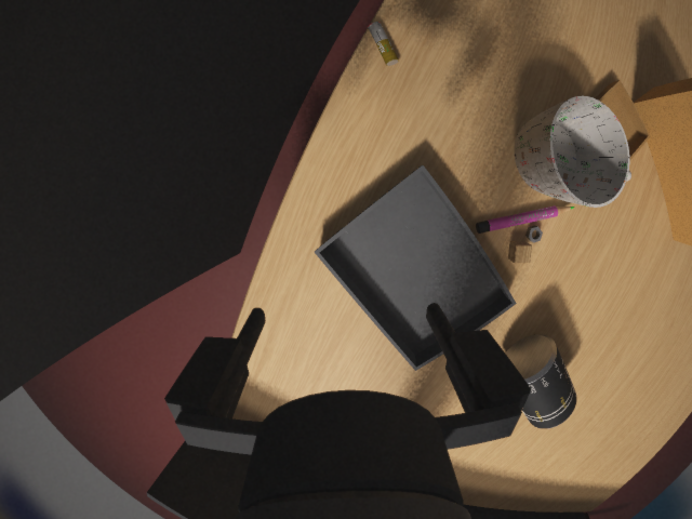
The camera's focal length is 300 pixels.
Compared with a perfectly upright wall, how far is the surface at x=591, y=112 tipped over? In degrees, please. 2°.
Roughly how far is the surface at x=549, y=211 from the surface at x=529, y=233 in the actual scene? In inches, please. 1.3 inches.
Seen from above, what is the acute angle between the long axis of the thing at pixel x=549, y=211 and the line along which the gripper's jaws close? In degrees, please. 13°.
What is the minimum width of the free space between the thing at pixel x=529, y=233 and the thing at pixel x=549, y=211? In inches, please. 0.2 inches.
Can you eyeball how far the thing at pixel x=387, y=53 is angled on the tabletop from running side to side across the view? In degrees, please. 69°.
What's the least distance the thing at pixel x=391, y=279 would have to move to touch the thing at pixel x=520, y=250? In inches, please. 0.8 inches.
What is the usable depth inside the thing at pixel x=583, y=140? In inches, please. 3.3 inches.
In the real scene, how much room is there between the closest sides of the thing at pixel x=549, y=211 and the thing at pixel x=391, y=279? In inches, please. 0.3 inches.
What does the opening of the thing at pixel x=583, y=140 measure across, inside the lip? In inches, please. 3.5 inches.
